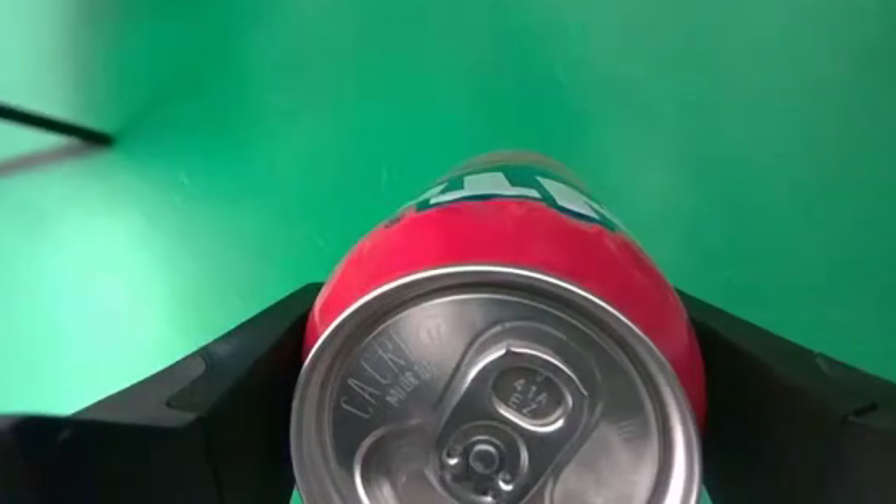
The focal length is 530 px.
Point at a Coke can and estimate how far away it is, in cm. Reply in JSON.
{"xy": [498, 389], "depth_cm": 6.9}
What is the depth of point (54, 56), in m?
0.427
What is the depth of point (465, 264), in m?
0.068
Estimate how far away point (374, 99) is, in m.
0.331
